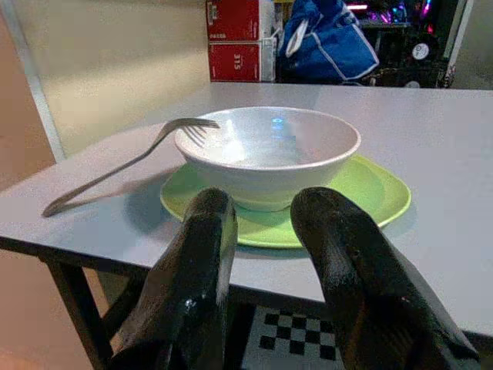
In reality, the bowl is 11.8 cm wide.
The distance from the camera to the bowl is 33.1 cm.
